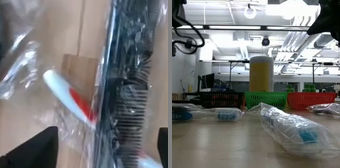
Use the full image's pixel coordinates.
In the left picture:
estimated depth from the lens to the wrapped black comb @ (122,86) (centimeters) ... 13.4
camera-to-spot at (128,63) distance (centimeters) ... 13.3
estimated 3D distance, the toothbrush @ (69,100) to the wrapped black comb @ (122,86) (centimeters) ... 3.2
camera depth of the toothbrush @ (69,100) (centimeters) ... 13.4
